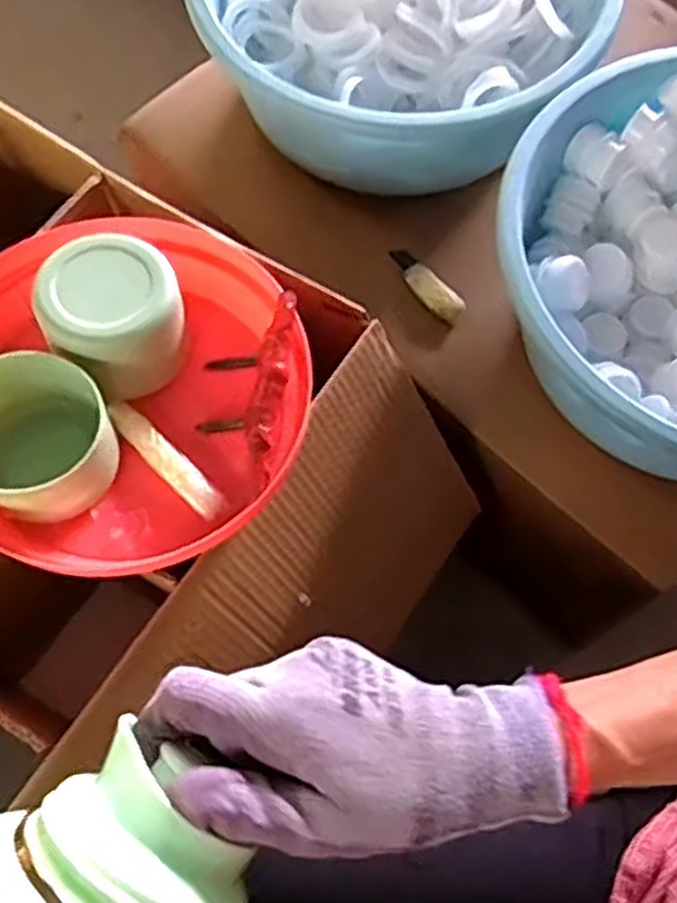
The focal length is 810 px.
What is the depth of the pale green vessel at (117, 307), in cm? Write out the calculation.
Edge pixels: (107, 232), (109, 400)
True size ≈ 10.5 cm
Size in the image = sqrt((109 - 107)^2 + (400 - 232)^2) = 168 px
Distance from the camera = focal length * true size / size in the image = 810 * 10.5 / 168 = 50.6 cm
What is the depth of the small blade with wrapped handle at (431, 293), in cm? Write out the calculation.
Edge pixels: (389, 252), (459, 319)
True size ≈ 8.8 cm
Size in the image = sqrt((459 - 389)^2 + (319 - 252)^2) = 97 px
Distance from the camera = focal length * true size / size in the image = 810 * 8.8 / 97 = 73.5 cm
